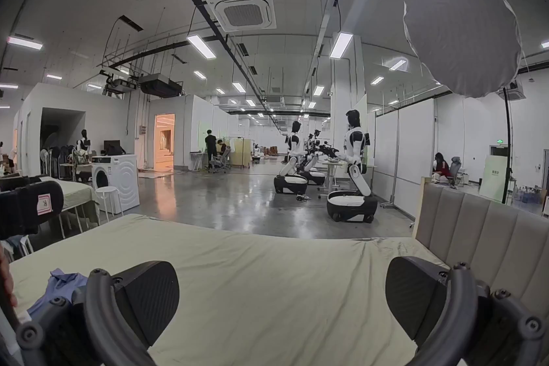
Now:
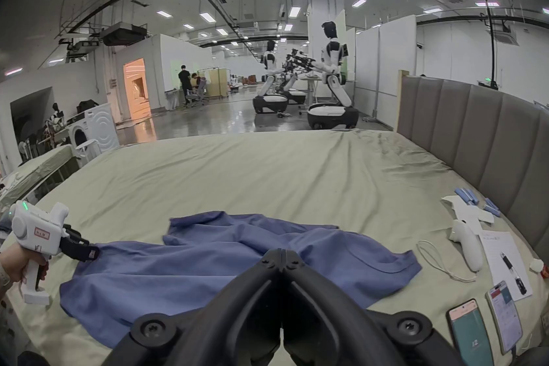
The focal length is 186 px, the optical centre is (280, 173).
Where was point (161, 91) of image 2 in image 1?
[187, 150]
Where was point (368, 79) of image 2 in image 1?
[386, 163]
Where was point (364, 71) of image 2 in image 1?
[383, 155]
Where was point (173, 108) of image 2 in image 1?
[195, 169]
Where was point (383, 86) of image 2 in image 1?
[401, 172]
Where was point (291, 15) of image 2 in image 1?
[315, 93]
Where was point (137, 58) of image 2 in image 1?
[169, 112]
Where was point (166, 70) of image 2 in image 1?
[195, 131]
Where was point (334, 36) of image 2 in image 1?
[357, 125]
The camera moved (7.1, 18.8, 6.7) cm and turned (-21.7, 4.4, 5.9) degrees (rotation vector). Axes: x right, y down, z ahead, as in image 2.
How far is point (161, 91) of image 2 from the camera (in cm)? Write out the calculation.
In image 1: (187, 150)
Lens distortion: too large to triangulate
Depth by eye ~ 574.5 cm
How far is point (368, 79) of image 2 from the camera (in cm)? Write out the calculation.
In image 1: (386, 163)
Lens distortion: too large to triangulate
Depth by eye ~ 310.0 cm
